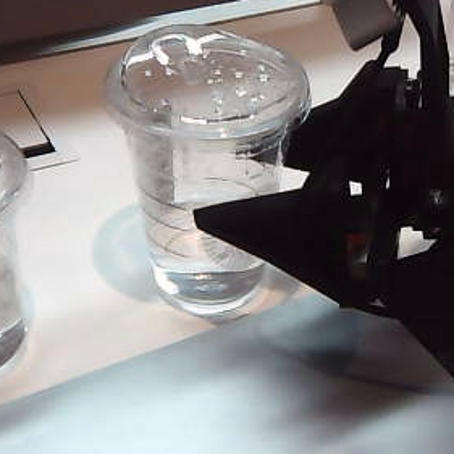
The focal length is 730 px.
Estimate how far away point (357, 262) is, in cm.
30.8
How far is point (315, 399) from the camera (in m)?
0.345
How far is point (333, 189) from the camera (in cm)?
30.8
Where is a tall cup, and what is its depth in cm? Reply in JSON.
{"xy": [207, 100], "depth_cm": 32.5}
